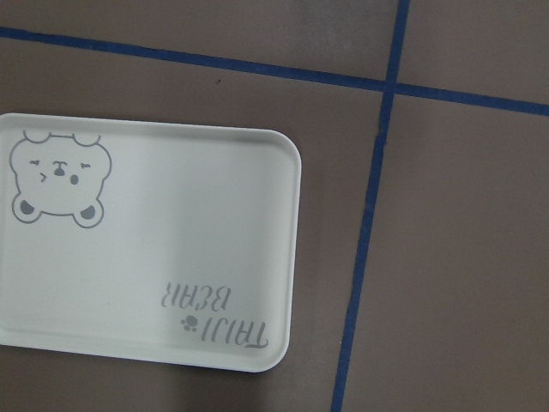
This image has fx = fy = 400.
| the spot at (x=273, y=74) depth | 14.7in |
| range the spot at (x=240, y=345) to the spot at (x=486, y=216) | 10.1in |
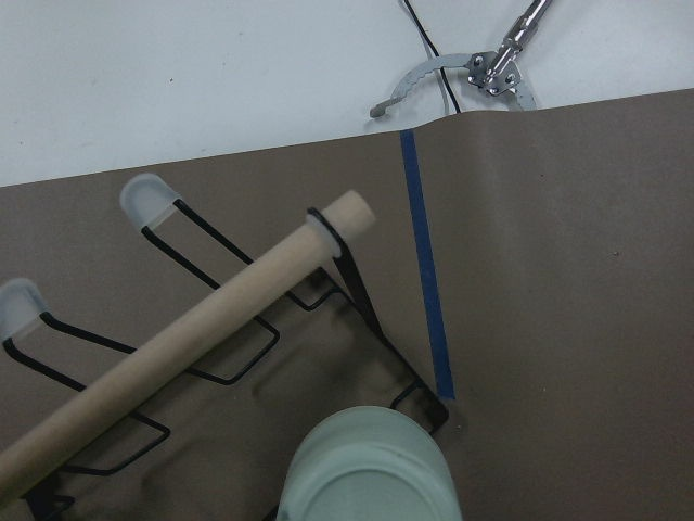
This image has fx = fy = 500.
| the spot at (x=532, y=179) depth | 13.7in |
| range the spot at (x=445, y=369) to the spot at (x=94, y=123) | 18.3in |
